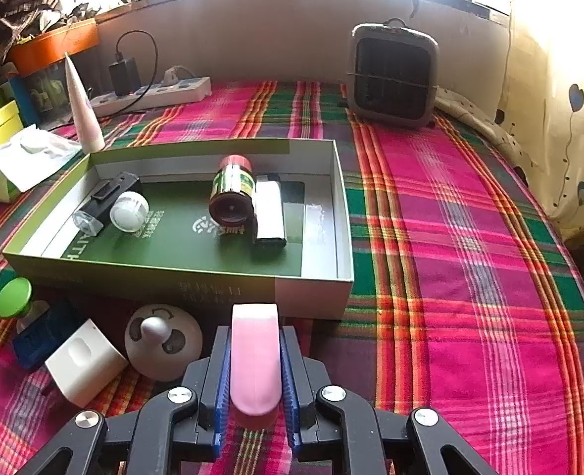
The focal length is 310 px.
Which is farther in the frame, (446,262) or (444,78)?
(444,78)

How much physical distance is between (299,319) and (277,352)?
0.062m

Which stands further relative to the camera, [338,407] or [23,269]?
[23,269]

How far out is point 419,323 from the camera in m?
0.163

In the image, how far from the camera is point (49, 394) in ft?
0.381

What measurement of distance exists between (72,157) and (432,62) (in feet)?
1.577

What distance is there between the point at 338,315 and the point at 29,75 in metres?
0.780

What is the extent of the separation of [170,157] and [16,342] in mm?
203

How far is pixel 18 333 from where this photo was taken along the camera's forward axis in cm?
13.7

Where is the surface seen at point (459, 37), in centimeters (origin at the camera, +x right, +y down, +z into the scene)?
(31.6, -36.3, 40.4)

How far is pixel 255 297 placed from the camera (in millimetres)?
152

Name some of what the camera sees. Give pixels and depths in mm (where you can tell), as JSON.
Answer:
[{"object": "plaid cloth", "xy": [476, 274], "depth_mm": 191}, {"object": "open box", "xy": [340, 205]}, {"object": "plain pink case", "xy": [256, 363], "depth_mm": 100}]

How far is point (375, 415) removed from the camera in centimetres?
6.9

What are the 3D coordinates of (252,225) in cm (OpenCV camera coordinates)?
(-2.9, -0.9, 21.9)

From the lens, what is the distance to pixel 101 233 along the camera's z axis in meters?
0.212

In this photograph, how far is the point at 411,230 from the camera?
8.75 inches

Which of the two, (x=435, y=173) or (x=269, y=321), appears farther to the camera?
(x=435, y=173)

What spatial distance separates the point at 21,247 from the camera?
166mm
